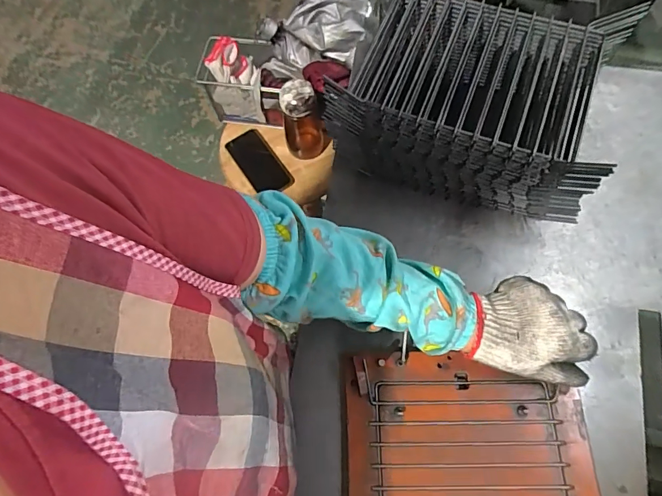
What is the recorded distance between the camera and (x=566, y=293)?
1.637 ft

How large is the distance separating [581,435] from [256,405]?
36.7 cm

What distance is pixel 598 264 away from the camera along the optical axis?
50.8cm

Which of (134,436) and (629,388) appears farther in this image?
(629,388)

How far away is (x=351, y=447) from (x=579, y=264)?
34.6cm

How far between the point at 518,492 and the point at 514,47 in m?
0.507

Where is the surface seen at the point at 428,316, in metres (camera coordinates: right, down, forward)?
(0.091, 0.064, 0.392)

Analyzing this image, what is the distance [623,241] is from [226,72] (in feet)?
2.395

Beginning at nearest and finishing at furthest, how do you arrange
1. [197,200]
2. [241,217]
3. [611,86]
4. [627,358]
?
1. [197,200]
2. [241,217]
3. [627,358]
4. [611,86]

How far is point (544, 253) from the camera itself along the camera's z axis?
51.5 centimetres

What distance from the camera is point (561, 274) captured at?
50.5cm

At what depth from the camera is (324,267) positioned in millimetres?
362

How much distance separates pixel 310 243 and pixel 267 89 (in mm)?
552

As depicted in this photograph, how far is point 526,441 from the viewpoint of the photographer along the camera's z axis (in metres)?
0.433

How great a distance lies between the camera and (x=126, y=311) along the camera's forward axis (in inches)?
8.05

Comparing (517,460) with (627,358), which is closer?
(517,460)

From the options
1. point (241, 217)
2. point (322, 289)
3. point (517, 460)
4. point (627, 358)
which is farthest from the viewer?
point (627, 358)

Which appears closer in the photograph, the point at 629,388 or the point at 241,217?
the point at 241,217

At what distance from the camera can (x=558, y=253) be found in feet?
1.684

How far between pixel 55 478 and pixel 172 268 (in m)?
0.107

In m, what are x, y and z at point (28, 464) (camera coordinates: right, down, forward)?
(-0.114, 0.082, 0.158)

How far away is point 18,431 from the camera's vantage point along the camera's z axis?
0.516 feet

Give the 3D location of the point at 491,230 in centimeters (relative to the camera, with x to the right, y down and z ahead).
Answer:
(20.4, -2.3, 53.1)
